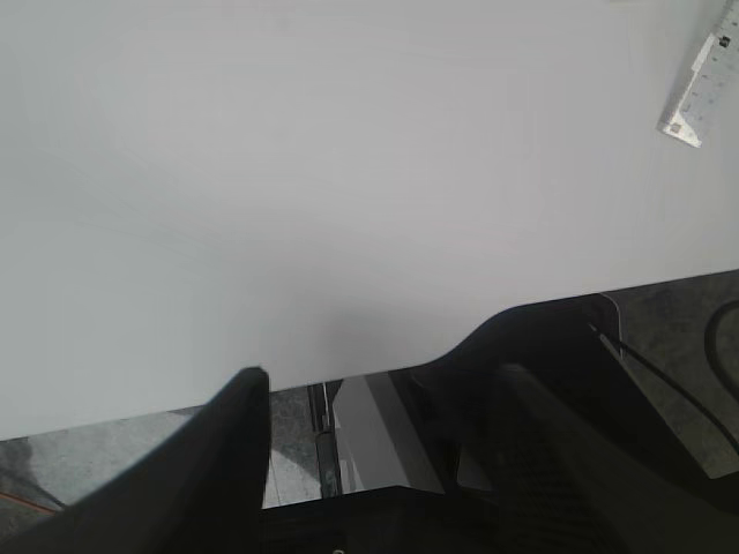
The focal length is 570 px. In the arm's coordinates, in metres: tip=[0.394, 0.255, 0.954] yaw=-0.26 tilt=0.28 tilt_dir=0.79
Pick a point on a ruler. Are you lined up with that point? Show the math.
Ruler: at (686, 118)
Where the gripper would land: (325, 273)
Gap right in the picture ≈ 0.207 m
Gap up in the picture ≈ 0.087 m
Picture right, in the arm's axes = (cos(yaw), sin(yaw)) = (cos(-0.26), sin(-0.26)) = (0.966, -0.257)
Picture up, in the arm's axes = (-sin(yaw), cos(yaw)) = (0.257, 0.966)
Move = gap right × picture right + gap up × picture up = 0.207 × (0.966, -0.257) + 0.087 × (0.257, 0.966) = (0.222, 0.031) m
New position = tip + move = (0.394, 0.255) + (0.222, 0.031) = (0.616, 0.286) m
Length of the move = √(0.222² + 0.031²) = 0.224 m
Lined up (within 0.02 m)? 0.224 ≥ 0.02, so no
